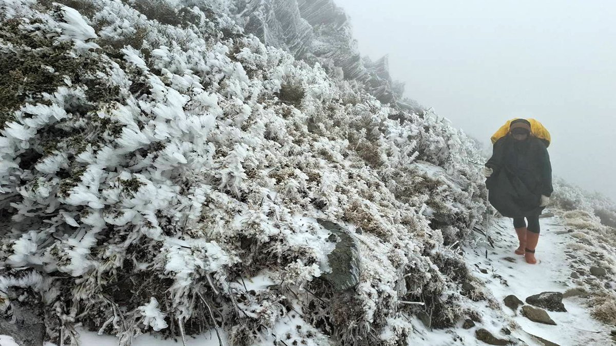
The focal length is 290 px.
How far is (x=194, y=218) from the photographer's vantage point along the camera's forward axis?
9.69ft

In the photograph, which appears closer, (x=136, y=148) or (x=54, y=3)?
(x=136, y=148)

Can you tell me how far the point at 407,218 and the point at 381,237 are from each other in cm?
131

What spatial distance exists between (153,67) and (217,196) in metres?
3.39

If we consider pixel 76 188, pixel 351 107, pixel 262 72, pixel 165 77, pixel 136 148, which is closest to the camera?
pixel 76 188

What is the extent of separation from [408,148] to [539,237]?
4.09m

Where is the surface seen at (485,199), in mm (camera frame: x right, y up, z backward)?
(4756, -716, -7684)

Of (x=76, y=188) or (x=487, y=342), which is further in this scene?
(x=487, y=342)

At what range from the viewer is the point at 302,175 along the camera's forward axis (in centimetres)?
429

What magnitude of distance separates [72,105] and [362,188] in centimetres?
426

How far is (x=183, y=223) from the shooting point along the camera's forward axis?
2891 millimetres

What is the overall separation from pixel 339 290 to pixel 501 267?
4551 mm

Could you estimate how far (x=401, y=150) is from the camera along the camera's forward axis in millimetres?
7641

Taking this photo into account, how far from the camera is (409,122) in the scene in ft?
30.7

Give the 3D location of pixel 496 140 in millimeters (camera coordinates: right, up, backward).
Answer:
(4166, 714, -6328)

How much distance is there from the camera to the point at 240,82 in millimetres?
6227

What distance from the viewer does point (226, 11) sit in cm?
1176

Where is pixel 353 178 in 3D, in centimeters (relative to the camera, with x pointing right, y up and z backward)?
(87, -10, -542)

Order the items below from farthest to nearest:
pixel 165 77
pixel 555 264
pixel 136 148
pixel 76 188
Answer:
pixel 555 264, pixel 165 77, pixel 136 148, pixel 76 188

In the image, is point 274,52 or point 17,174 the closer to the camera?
point 17,174

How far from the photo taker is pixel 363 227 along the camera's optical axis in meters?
4.06

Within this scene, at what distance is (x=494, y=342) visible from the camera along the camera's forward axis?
3613mm

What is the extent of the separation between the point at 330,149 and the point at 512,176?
391 cm
